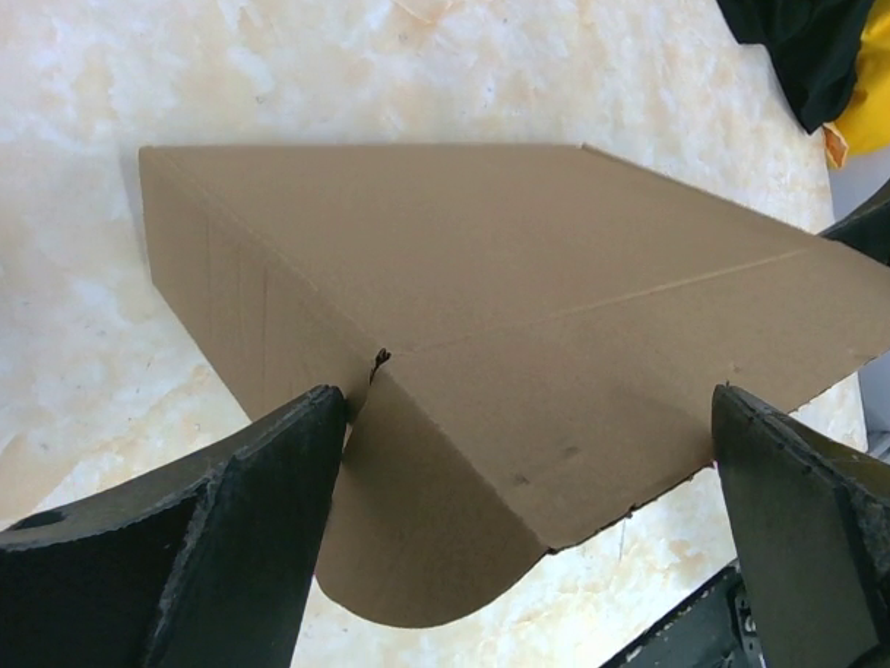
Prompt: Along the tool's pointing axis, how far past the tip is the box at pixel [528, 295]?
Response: About 46 millimeters.

